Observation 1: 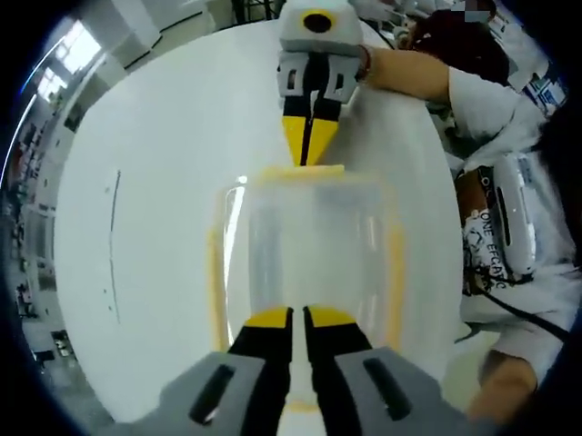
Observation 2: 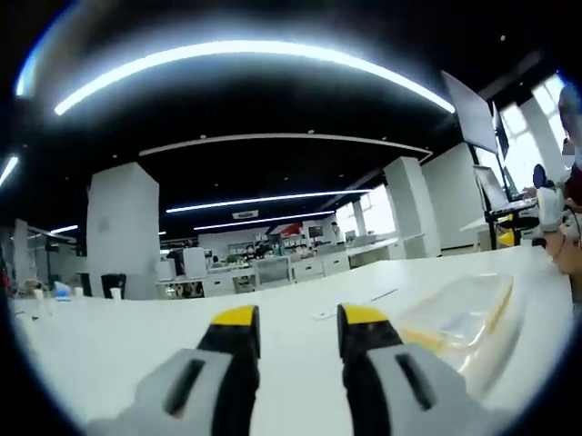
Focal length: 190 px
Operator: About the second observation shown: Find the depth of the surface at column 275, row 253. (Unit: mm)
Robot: 5106mm
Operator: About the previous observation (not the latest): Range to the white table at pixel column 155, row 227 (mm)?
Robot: 221mm
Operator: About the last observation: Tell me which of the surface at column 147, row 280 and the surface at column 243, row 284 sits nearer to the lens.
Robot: the surface at column 147, row 280
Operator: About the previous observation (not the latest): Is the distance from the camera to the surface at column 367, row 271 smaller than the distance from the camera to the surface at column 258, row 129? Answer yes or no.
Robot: yes
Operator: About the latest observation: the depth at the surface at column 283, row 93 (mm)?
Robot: 2010mm
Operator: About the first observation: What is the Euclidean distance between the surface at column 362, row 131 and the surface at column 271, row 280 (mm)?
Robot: 219mm
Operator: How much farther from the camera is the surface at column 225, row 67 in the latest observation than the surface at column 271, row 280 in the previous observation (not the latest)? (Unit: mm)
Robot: 1238mm
